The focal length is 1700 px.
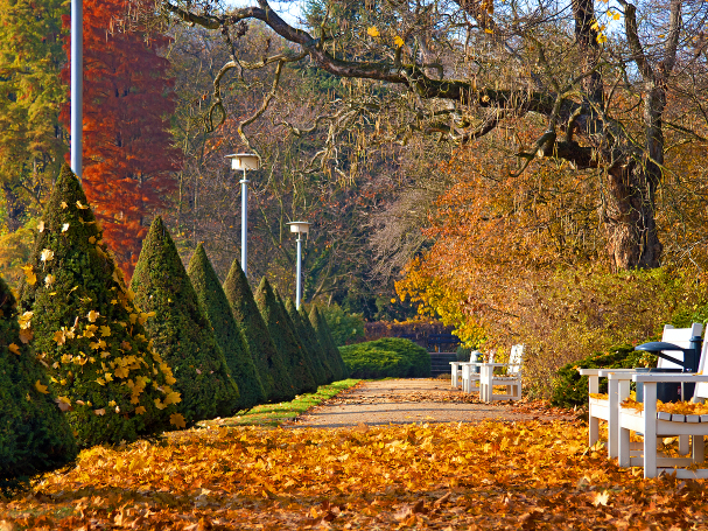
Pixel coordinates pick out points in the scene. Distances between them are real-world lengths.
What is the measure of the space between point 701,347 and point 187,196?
55107mm

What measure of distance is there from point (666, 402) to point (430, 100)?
48.0 ft

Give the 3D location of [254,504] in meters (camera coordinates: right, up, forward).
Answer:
(-0.56, -1.35, 9.59)

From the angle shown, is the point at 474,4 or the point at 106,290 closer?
the point at 106,290

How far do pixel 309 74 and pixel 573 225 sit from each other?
43.0 metres

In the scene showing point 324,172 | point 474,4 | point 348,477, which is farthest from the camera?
point 324,172

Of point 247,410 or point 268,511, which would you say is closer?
point 268,511

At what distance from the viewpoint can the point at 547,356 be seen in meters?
25.2

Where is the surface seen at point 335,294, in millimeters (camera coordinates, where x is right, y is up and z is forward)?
(-822, -1284, 74875)

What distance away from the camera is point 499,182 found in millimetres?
33999

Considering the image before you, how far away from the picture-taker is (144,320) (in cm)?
1460

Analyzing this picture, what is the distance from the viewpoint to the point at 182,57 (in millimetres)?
66752

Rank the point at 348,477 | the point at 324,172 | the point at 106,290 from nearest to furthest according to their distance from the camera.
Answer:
1. the point at 348,477
2. the point at 106,290
3. the point at 324,172

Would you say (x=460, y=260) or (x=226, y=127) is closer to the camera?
(x=460, y=260)

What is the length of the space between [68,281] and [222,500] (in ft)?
13.6

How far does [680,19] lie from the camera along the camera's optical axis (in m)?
20.3

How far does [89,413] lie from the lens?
42.4 ft

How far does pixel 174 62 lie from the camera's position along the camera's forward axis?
6463 cm

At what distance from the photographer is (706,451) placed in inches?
502

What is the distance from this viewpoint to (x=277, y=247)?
68.7 m

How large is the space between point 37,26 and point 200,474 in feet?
152

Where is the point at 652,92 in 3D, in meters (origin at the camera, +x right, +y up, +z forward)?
(4.10, 2.37, 23.37)

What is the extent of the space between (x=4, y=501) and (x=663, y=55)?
492 inches
